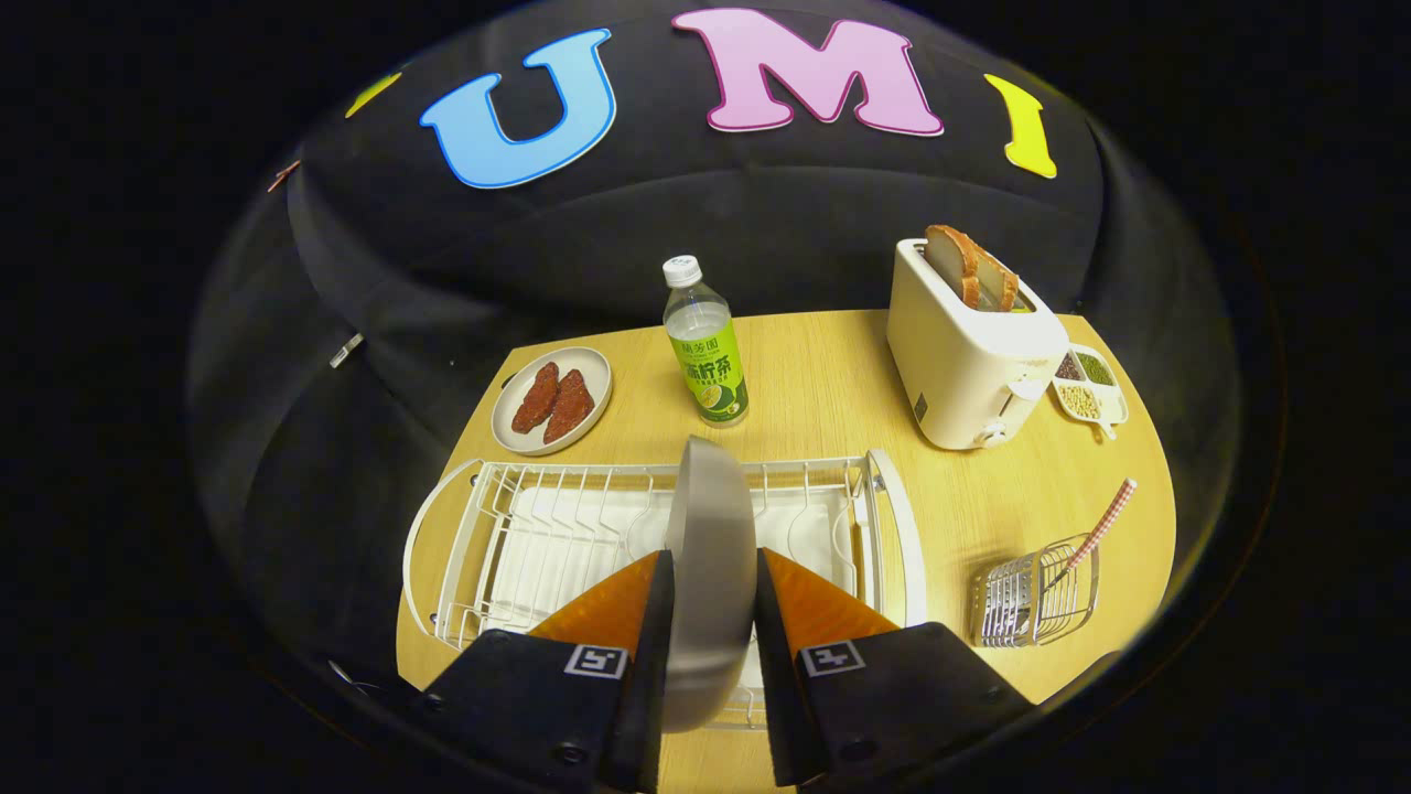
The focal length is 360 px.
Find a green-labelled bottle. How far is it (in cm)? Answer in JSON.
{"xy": [707, 349], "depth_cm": 31.2}
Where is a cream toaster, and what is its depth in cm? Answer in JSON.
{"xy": [970, 352], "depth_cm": 22.7}
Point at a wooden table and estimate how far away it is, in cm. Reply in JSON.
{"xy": [838, 375], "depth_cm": 42.6}
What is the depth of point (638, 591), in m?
0.104
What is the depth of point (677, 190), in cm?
41.3
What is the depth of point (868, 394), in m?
0.396
